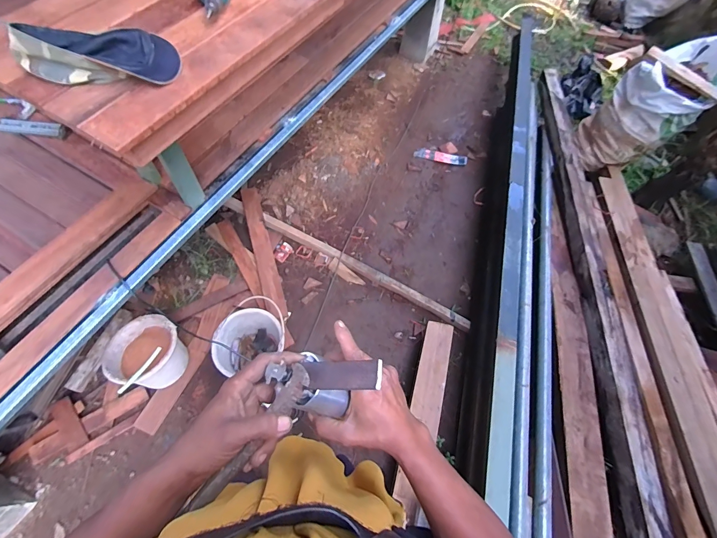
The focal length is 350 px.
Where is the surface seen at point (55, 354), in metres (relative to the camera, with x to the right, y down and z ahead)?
(-0.716, 0.201, 0.822)

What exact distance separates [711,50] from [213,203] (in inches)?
84.86

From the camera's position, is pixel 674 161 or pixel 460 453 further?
pixel 674 161

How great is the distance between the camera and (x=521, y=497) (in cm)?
112.7

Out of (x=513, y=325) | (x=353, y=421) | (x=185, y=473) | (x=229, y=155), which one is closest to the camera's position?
(x=185, y=473)

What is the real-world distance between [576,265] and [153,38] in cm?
173.6

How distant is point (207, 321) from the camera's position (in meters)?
1.466

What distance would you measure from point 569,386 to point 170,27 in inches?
66.25

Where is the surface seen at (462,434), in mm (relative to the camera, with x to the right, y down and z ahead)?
(394, 626, 1323)

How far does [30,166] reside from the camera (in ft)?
3.601

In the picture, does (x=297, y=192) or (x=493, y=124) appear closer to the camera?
(x=297, y=192)

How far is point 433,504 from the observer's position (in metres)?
0.399

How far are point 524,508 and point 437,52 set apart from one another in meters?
2.569

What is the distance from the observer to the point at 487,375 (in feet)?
4.062

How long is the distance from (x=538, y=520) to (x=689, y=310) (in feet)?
3.683

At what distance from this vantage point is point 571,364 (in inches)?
55.21

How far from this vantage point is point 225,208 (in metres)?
1.748

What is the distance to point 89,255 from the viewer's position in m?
0.957

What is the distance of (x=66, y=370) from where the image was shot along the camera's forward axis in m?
1.258

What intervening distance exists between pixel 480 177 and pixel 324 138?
0.918 metres

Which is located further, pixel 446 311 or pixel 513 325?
pixel 446 311

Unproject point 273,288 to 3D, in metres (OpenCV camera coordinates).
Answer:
(-0.373, 0.084, 1.539)

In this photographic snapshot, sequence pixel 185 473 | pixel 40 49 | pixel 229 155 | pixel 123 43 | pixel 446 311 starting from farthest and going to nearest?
pixel 446 311, pixel 229 155, pixel 123 43, pixel 40 49, pixel 185 473
